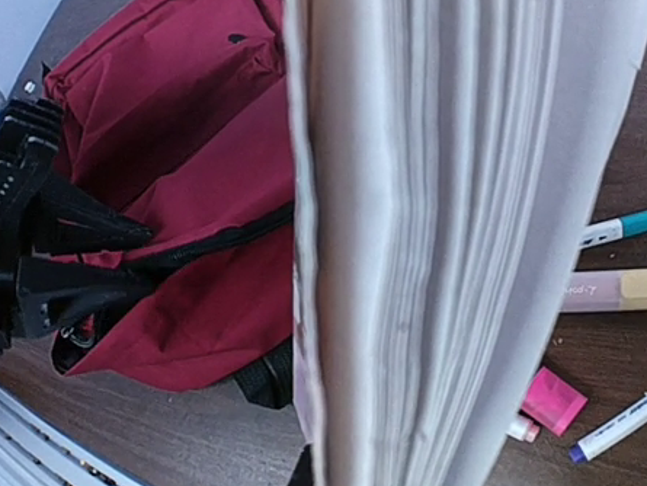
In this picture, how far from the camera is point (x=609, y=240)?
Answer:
about 26.1 centimetres
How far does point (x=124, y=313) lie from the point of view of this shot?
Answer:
about 26.9 centimetres
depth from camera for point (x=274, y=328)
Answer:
about 30.7 centimetres
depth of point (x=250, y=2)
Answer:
about 42.2 centimetres
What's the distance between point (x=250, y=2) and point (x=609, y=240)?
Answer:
about 36.8 centimetres
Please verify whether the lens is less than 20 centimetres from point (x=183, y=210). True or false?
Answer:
false
